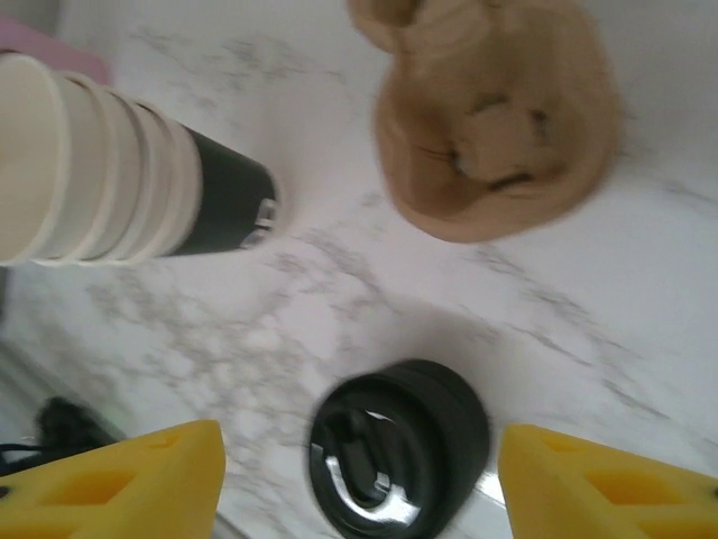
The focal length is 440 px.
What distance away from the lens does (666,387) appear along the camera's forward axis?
21.4cm

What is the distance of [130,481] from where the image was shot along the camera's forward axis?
0.218 feet

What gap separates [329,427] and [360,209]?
14.6 centimetres

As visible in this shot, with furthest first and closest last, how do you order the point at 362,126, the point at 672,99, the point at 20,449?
1. the point at 20,449
2. the point at 362,126
3. the point at 672,99

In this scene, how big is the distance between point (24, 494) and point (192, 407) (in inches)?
13.33

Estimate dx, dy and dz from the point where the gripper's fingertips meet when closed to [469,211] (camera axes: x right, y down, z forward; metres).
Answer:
(0.051, -0.065, 0.113)

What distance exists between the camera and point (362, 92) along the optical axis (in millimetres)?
305

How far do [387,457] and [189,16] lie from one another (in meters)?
0.410

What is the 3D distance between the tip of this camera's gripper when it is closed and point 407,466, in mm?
121

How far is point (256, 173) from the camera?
0.291 metres

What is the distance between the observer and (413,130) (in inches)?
9.12

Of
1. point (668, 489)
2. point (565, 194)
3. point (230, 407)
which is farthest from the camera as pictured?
point (230, 407)

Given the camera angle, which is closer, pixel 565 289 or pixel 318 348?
pixel 565 289

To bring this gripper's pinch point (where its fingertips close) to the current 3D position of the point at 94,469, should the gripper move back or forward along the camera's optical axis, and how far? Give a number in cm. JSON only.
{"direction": "back", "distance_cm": 2.2}

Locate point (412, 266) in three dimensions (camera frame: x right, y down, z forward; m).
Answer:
(0.034, -0.004, 0.282)

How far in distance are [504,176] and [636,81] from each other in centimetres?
8.2

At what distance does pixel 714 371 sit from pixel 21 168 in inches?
13.19

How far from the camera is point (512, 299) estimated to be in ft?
0.826

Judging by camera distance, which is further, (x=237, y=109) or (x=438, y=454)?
(x=237, y=109)

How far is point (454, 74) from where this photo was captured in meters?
0.226

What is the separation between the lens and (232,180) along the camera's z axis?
261mm

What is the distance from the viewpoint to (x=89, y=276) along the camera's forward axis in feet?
1.505

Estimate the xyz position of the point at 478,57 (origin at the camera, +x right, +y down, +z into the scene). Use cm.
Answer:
(5.9, -10.7, 21.7)

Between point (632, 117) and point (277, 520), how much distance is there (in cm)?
34.8

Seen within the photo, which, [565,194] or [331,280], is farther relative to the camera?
[331,280]

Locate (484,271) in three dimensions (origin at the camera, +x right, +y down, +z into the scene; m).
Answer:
(0.074, -0.001, 0.260)

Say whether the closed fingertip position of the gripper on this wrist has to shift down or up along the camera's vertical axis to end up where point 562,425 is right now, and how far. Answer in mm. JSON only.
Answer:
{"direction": "down", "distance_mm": 46}
